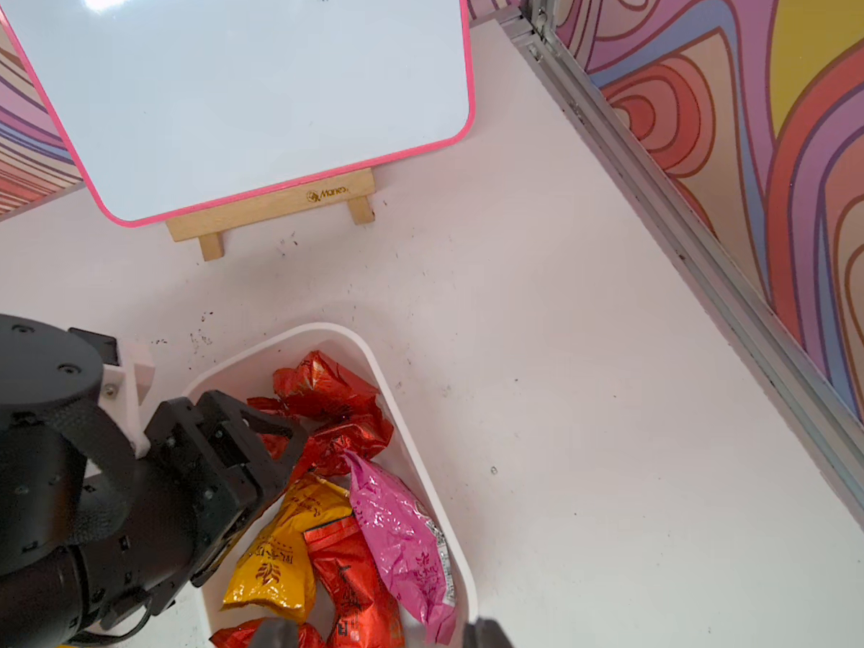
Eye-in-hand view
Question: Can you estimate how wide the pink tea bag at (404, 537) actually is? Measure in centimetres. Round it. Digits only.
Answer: 5

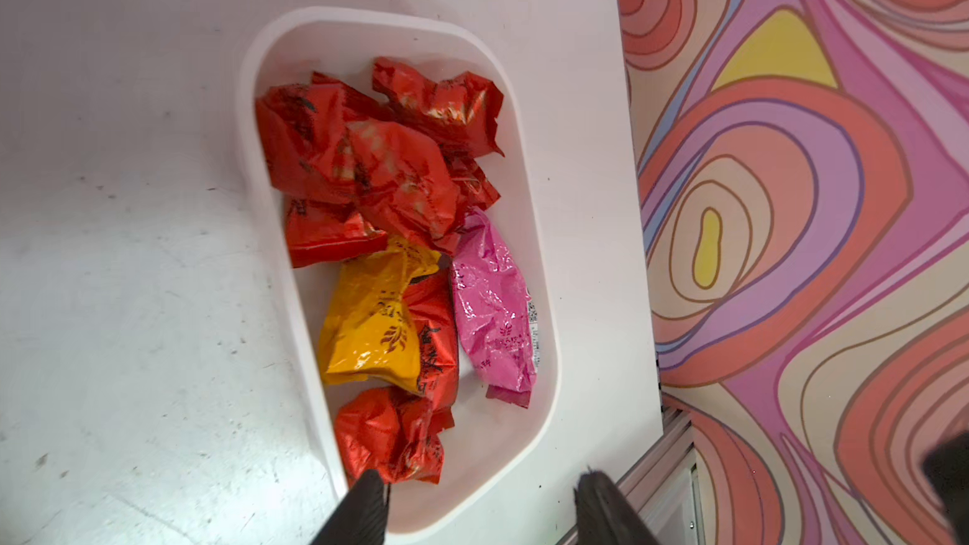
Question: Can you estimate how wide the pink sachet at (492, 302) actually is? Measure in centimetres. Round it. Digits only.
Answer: 5

